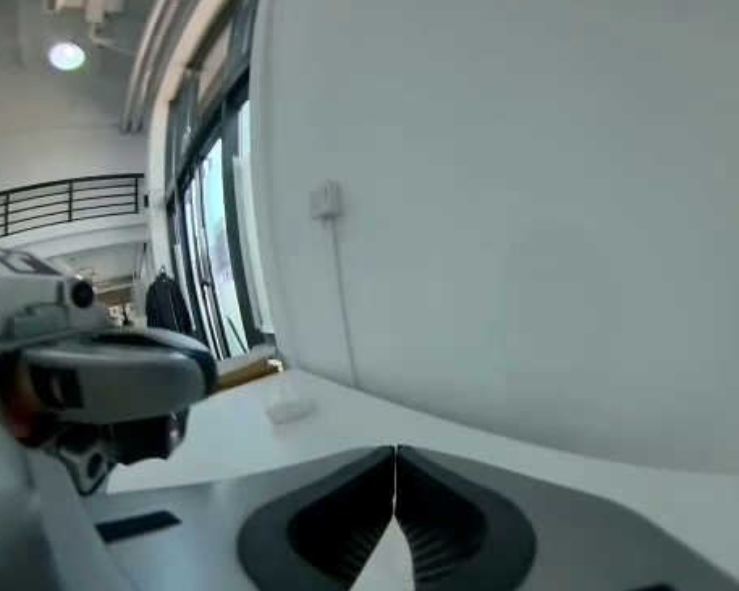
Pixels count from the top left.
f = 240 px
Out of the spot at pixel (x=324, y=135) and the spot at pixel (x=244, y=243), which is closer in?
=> The spot at pixel (x=324, y=135)
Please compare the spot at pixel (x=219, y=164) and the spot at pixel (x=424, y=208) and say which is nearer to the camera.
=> The spot at pixel (x=424, y=208)
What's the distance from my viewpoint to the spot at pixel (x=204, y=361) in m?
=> 0.102 m
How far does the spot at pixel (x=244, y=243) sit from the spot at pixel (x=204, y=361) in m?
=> 1.855 m
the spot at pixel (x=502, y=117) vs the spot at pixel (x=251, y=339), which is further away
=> The spot at pixel (x=251, y=339)
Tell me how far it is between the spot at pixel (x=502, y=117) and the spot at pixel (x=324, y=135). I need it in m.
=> 0.449 m
